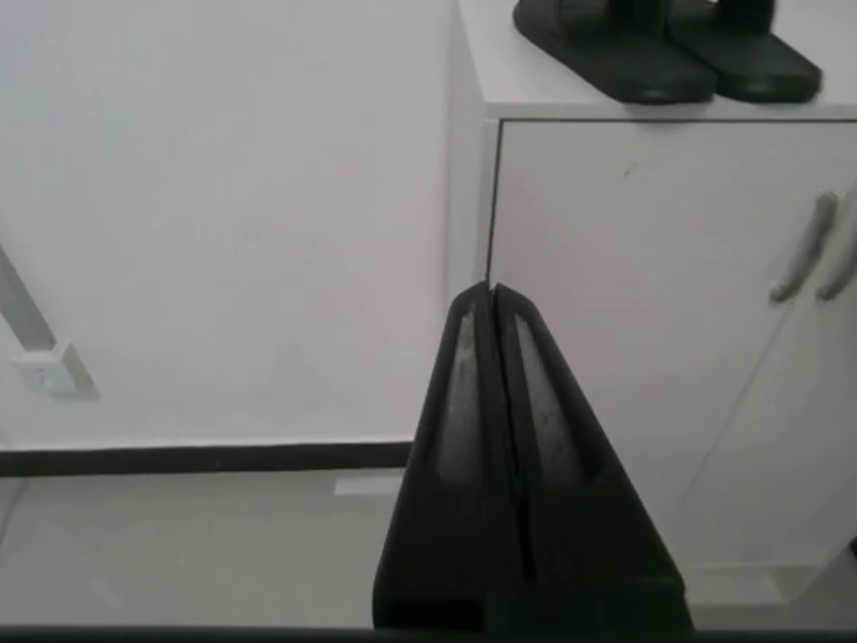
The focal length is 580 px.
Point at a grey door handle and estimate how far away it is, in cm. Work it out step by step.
Pixel: (816, 233)
Endpoints: (781, 301), (834, 196)
Span in the image = √((834 − 781)² + (301 − 196)²) = 118 px
Actual span ≈ 7.5 cm
Distance from the camera = focal length × actual span ÷ span in the image = 580 × 7.5 ÷ 118 = 36.9 cm
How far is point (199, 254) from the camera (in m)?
0.62
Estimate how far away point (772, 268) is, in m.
0.38
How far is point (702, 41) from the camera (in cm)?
33.0
